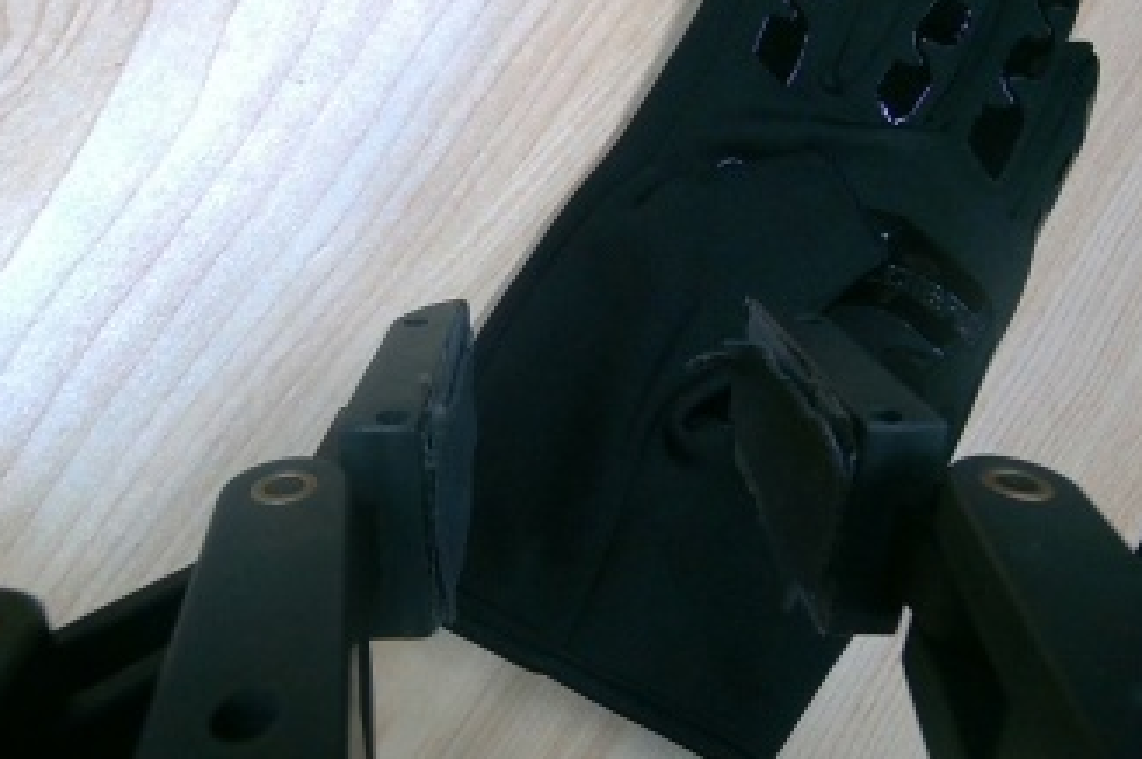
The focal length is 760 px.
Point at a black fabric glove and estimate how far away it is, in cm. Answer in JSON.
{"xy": [826, 175], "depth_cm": 16.6}
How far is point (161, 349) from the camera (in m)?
0.152
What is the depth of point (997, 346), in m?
0.170
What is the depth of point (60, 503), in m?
0.145
